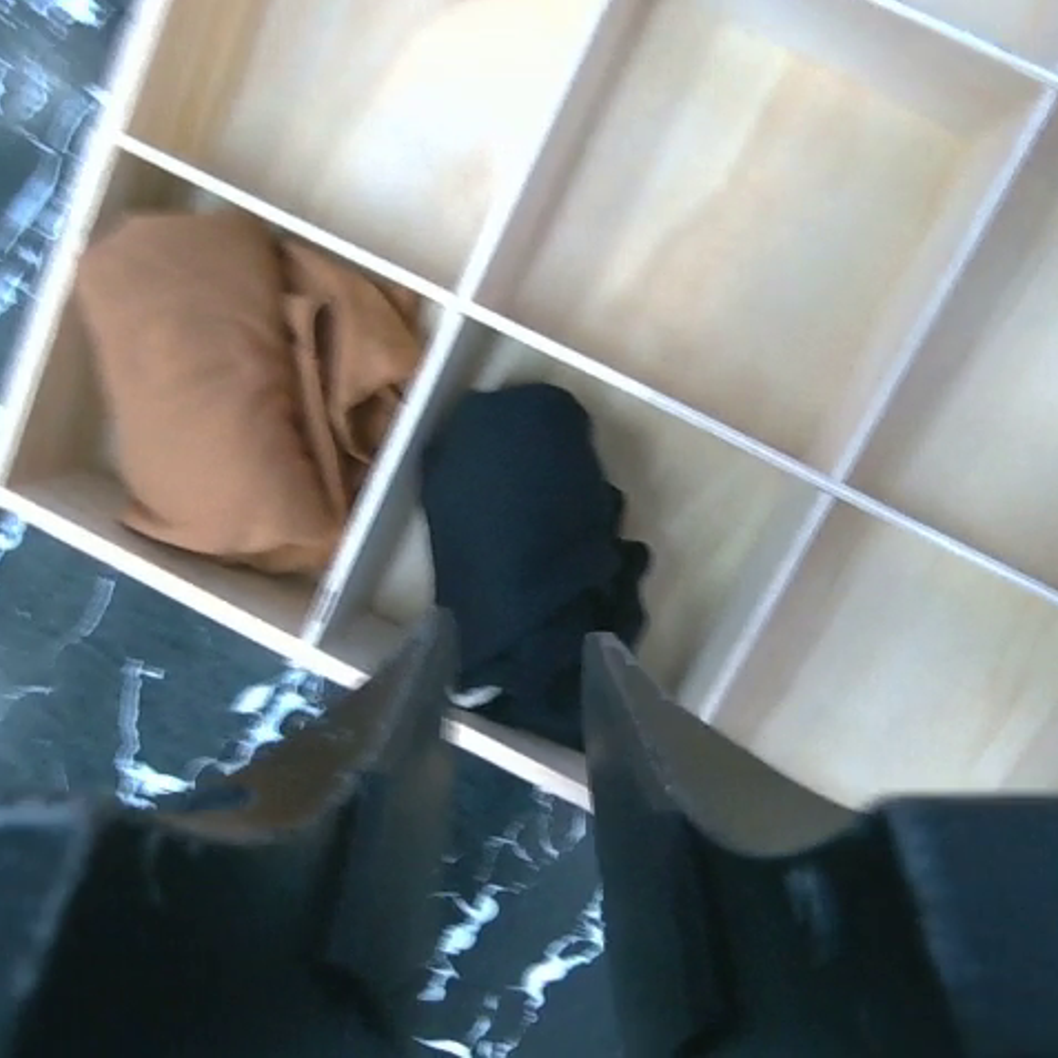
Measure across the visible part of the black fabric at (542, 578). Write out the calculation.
True size ≈ 10.5 cm
Edge pixels: (516, 386), (565, 744)
Apparent size = sqrt((565 - 516)^2 + (744 - 386)^2) = 361 px
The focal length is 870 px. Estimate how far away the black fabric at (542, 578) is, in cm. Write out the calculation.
Distance from the camera = focal length * true size / apparent size = 870 * 10.5 / 361 = 25.3 cm
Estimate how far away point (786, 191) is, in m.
0.261
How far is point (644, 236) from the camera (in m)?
0.268
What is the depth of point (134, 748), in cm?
32.5
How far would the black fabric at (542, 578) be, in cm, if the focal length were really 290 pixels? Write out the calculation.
Distance from the camera = focal length * true size / apparent size = 290 * 10.5 / 361 = 8.4 cm
